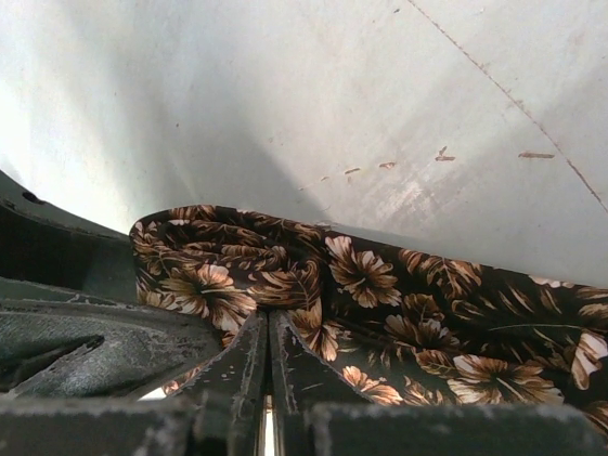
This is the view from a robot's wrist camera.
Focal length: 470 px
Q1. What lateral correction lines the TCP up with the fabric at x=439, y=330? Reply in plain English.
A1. About 4.4 centimetres right, I think.

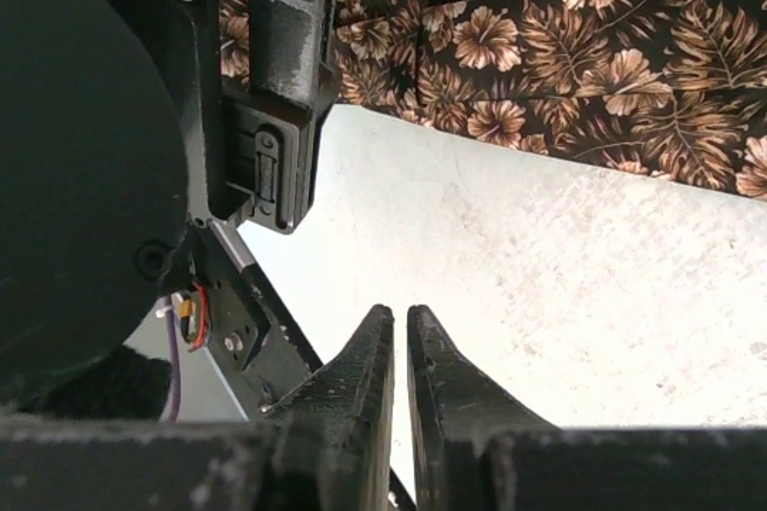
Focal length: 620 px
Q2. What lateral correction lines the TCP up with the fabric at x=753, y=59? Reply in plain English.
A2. About 9.1 centimetres right, I think.

